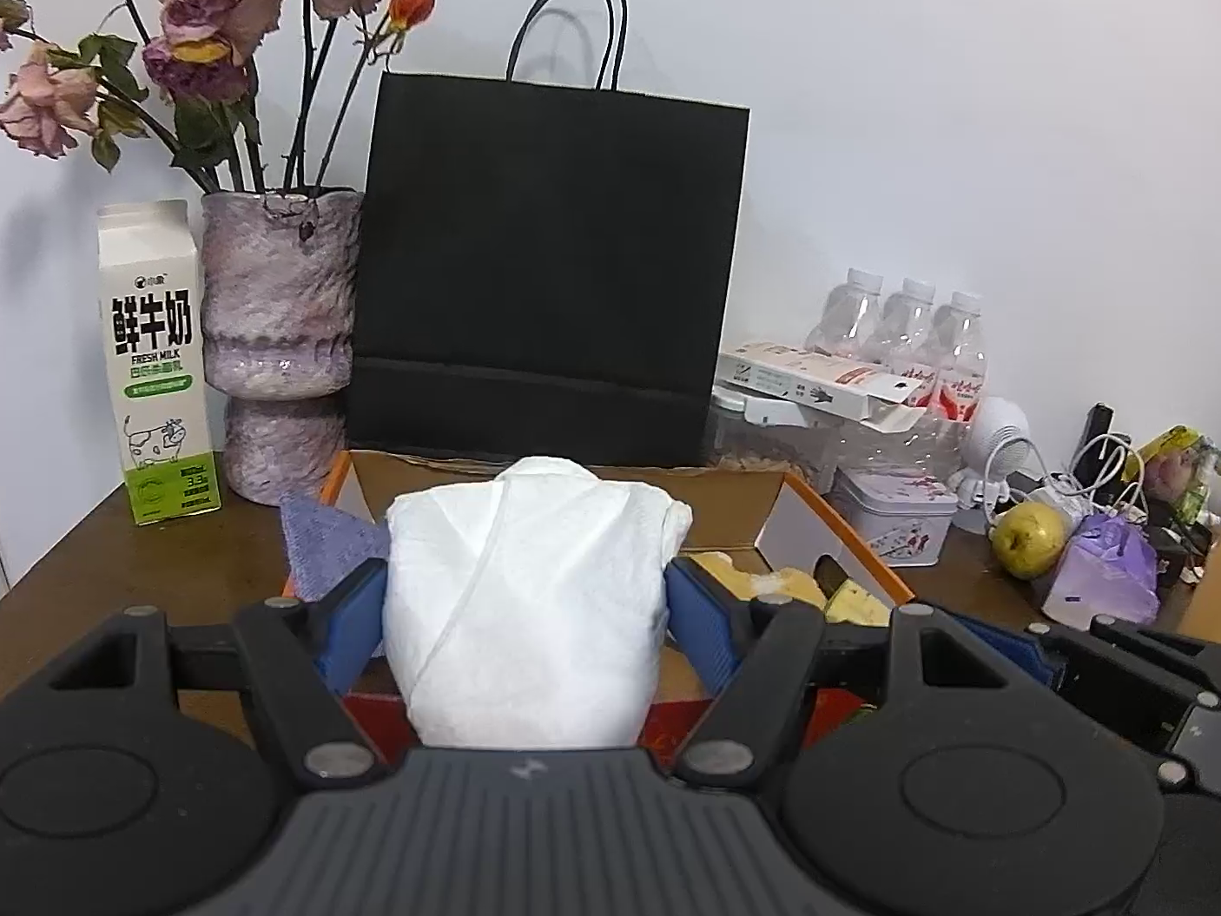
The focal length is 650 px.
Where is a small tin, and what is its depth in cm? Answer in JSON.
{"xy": [894, 524], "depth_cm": 45.2}
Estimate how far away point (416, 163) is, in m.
0.403
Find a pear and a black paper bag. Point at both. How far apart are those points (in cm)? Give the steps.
Pear: pixel (1029, 537), depth ≈ 42.1 cm
Black paper bag: pixel (548, 268), depth ≈ 42.2 cm
Difference across the image ≈ 45.8 cm
Depth difference = 42.2 - 42.1 = 0.1 cm
Straight-line distance = sqrt(difference across the image^2 + depth difference^2) = sqrt(45.8^2 + 0.1^2) = 45.8 cm
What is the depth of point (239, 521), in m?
0.447
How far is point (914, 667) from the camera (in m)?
0.073
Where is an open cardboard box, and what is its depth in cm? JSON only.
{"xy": [743, 507], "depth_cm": 46.7}
